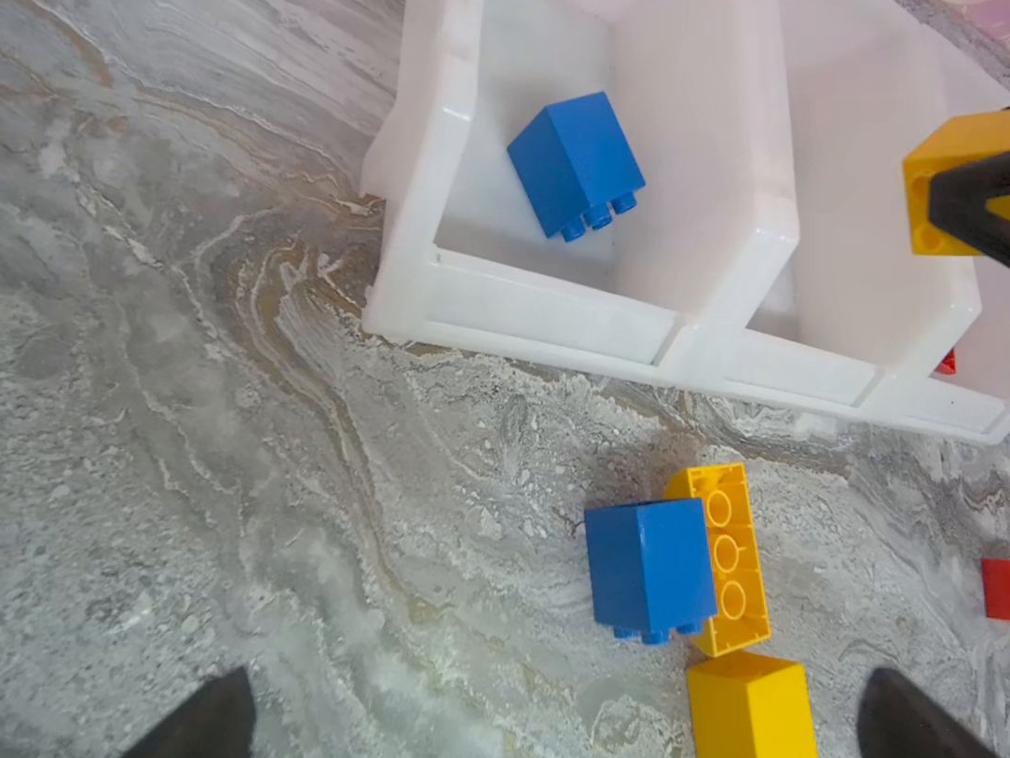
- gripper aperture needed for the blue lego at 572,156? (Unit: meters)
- 0.043 m
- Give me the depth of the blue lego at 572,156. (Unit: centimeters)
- 22.9 cm
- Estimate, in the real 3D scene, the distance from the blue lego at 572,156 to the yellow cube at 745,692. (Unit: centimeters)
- 19.0 cm
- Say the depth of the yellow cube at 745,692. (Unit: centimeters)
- 22.3 cm
